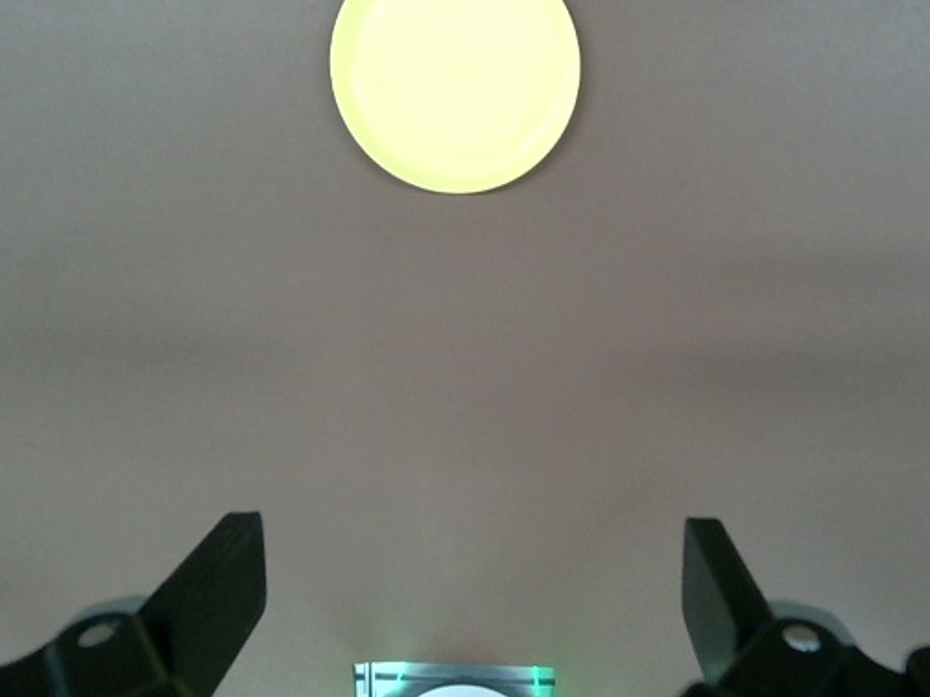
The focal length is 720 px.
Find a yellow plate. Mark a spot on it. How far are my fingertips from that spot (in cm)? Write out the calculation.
Where the fingertips would meet: pixel (481, 535), depth: about 16.4 cm
Yellow plate: pixel (456, 61), depth: about 54.3 cm
Ahead = object depth - fingertip depth = 54.3 - 16.4 = 37.9 cm
Right of the fingertips: about -4.4 cm
Down from the fingertips: about -22.3 cm
Straight-line distance = sqrt(ahead^2 + right^2 + down^2) = sqrt(37.9^2 + (-4.4)^2 + (-22.3)^2) = 44.2 cm
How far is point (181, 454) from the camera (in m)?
0.625
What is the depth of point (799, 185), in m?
0.567
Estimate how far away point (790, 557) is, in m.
0.649
